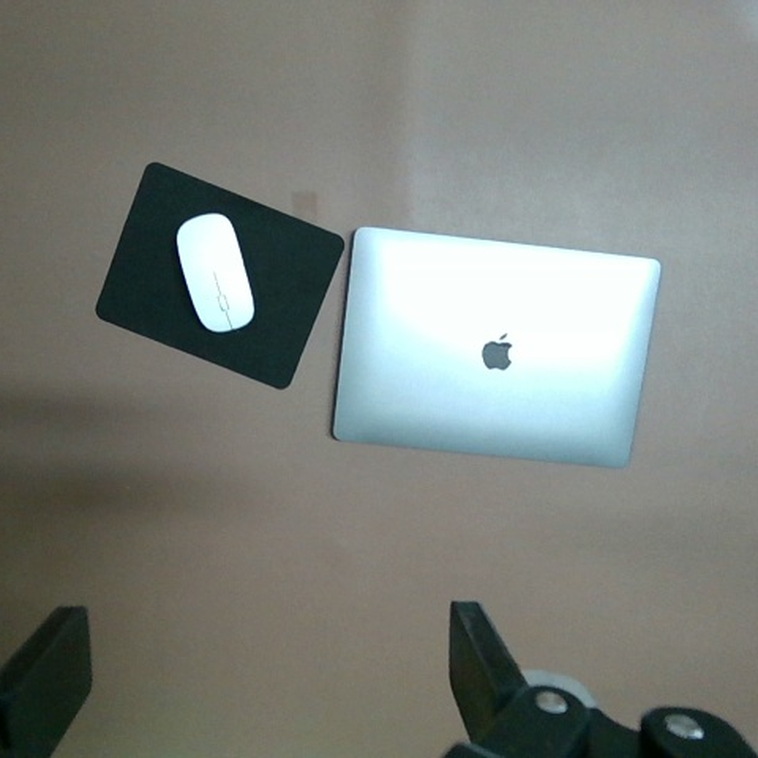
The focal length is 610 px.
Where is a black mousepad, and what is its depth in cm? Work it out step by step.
Pixel: (291, 256)
Edges: (120, 237), (317, 315)
Apparent size = sqrt((317 - 120)**2 + (315 - 237)**2) = 212 px
Physical size ~ 20.7 cm
Distance from the camera = focal length * physical size / apparent size = 610 * 20.7 / 212 = 59.6 cm
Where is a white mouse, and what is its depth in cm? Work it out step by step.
Pixel: (206, 237)
Edges: (200, 217), (229, 330)
Apparent size = sqrt((229 - 200)**2 + (330 - 217)**2) = 117 px
Physical size ~ 11.0 cm
Distance from the camera = focal length * physical size / apparent size = 610 * 11.0 / 117 = 57.4 cm
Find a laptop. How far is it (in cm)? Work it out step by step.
Pixel: (487, 348)
Edges: (344, 332), (643, 364)
Apparent size = sqrt((643 - 344)**2 + (364 - 332)**2) = 301 px
Physical size ~ 29.8 cm
Distance from the camera = focal length * physical size / apparent size = 610 * 29.8 / 301 = 60.4 cm
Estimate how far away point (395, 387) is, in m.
0.608
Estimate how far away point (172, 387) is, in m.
0.615
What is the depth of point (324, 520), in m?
0.630
